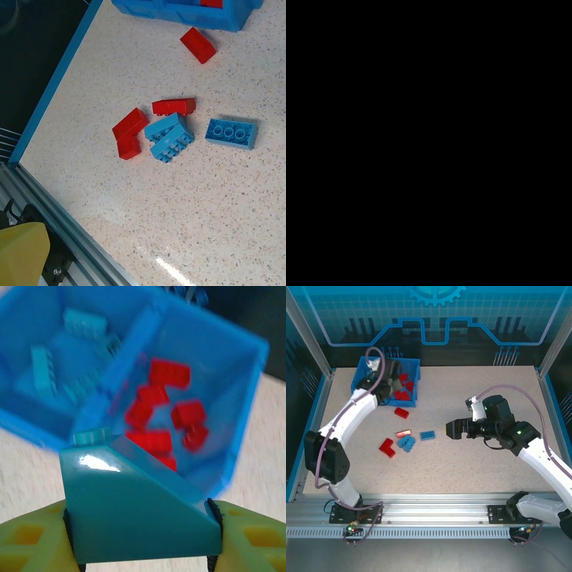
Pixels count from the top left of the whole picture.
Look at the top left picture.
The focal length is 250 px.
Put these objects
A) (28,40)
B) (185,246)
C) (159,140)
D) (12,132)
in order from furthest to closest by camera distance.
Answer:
(12,132) → (28,40) → (159,140) → (185,246)

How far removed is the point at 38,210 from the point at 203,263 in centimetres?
39.5

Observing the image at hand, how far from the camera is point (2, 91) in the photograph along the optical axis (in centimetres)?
67.6

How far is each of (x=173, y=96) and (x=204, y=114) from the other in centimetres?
7.4

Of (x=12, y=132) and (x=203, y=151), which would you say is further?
(x=12, y=132)

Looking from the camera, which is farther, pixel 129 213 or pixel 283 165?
pixel 129 213

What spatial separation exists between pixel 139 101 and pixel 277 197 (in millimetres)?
295

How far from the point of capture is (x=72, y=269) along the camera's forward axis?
45.5 centimetres

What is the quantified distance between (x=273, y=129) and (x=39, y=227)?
30.7 centimetres

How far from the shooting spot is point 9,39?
0.65 metres

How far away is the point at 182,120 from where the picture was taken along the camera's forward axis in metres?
0.38

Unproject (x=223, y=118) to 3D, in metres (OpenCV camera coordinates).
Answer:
(0.120, -0.036, 0.360)

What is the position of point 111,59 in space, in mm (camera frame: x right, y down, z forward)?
(-72, -191, 576)

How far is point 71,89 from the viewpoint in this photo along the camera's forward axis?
636 mm

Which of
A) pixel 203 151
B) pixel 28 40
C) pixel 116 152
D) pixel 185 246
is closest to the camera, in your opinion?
pixel 185 246

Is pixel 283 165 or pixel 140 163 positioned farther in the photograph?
pixel 140 163

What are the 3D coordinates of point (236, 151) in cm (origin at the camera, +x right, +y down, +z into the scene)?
(13.0, 1.3, 33.3)

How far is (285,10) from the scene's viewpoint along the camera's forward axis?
0.35 metres

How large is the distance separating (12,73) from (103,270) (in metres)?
0.55

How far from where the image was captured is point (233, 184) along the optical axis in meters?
0.32

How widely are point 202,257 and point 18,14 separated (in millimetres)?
687

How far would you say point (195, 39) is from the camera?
0.41 meters

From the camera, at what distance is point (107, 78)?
0.56 meters
